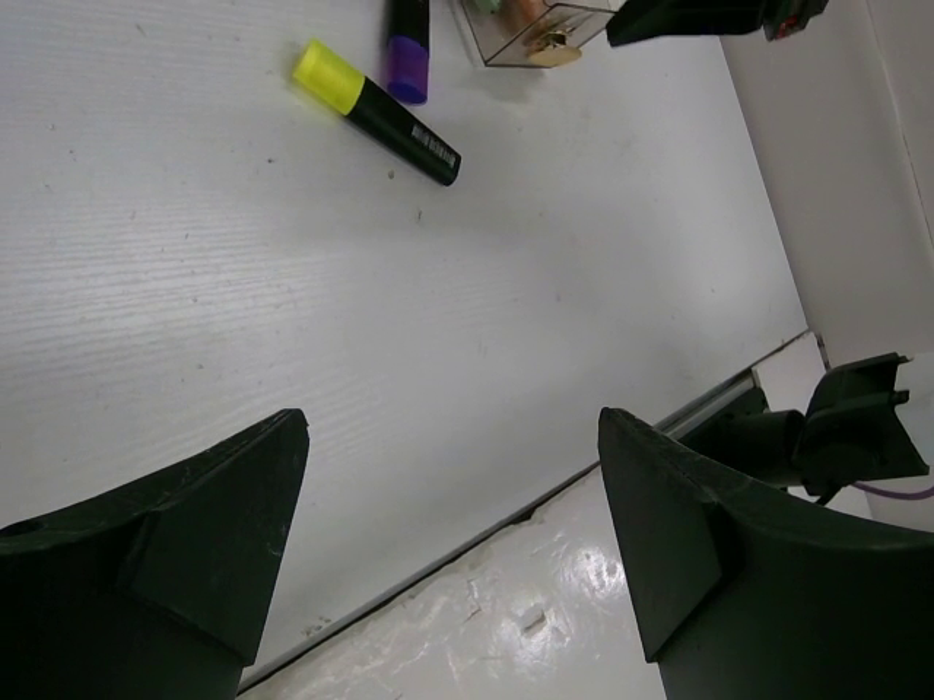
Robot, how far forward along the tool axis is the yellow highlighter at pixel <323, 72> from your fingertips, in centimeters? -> About 21.0 cm
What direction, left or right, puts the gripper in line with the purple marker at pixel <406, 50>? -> Left
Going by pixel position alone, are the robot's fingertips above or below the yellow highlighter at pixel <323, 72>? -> Below
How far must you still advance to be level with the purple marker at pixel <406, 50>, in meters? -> About 0.262 m
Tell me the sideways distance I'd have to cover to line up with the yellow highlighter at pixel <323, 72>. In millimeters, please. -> Left: 68 mm
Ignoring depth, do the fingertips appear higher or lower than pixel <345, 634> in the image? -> Higher
